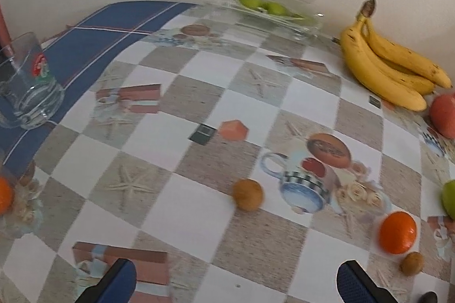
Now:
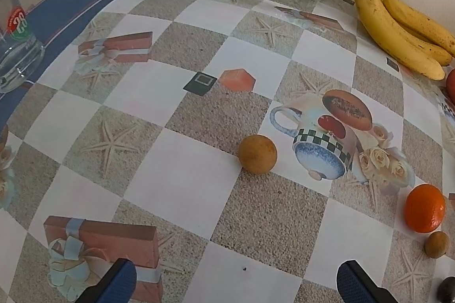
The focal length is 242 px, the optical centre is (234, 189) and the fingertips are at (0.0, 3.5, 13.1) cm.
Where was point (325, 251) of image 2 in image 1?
[306, 272]
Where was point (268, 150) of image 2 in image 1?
[256, 191]
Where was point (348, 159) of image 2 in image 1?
[327, 194]
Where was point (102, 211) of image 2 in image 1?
[122, 239]
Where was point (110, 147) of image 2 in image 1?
[129, 188]
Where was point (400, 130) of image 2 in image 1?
[378, 163]
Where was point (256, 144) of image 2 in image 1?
[246, 186]
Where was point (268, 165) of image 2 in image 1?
[256, 203]
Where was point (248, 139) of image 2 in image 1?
[240, 182]
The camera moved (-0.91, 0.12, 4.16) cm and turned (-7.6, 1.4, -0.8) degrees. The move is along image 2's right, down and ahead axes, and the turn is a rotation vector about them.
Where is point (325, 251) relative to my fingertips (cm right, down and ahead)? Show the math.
In image 1: (306, 272)
Lens distortion: small
Without the rotation = (306, 272) rotated by (7.6, -1.4, 0.8) degrees = (296, 238)
Disparity in x = 296 - 325 = -29 px
Pixels from centre = 296 - 234 = 62 px
Depth = (focal length * move right - pixels from centre * move ahead) / disparity = (242 * (-0.91) - 62 * 4.16) / (-29) = (-220.22 - 257.92) / (-29) = -478.14 / (-29) = 16.5 cm
Right of the camera: about 6.7 cm
Down from the camera: about 4.5 cm
From the fingertips = (right, down, depth) - fingertips = (6.7, 4.5, 16.5) - (0.0, 3.5, 13.1) = (6.7, 1.0, 3.4) cm
Between the fingers? no
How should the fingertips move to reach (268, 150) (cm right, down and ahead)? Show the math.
In image 1: (256, 191)
Lens distortion: small
Without the rotation = (256, 191) rotated by (7.6, -1.4, 0.8) degrees = (250, 159)
Disparity in x = 250 - 268 = -18 px
Pixels from centre = 250 - 234 = 16 px
Depth = (focal length * move right - pixels from centre * move ahead) / disparity = (242 * (-0.91) - 16 * 4.16) / (-18) = (-220.22 - 66.56) / (-18) = -286.78 / (-18) = 15.9 cm
Right of the camera = (x - centre x) * depth / focal length = (268 - 234) * 15.9 / 242 = 2.2 cm
Down from the camera = (y - centre y) * depth / focal length = (150 - 189) * 15.9 / 242 = -2.6 cm
From the fingertips = (right, down, depth) - fingertips = (2.2, -2.6, 15.9) - (0.0, 3.5, 13.1) = (2.2, -6.1, 2.8) cm
Between the fingers? no
